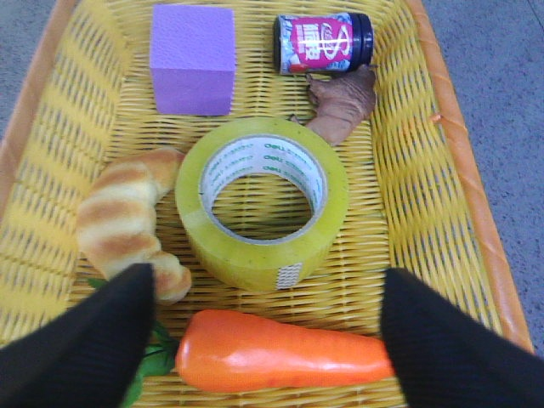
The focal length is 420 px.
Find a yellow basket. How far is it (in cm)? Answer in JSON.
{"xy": [420, 216], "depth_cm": 29.0}
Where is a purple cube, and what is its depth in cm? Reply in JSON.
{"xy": [193, 46], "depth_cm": 30.5}
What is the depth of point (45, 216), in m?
0.260
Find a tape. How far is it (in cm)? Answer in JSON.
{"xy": [240, 148], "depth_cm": 29.3}
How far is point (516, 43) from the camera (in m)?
0.428
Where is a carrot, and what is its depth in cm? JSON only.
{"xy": [233, 352], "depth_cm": 23.0}
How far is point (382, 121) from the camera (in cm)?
34.6
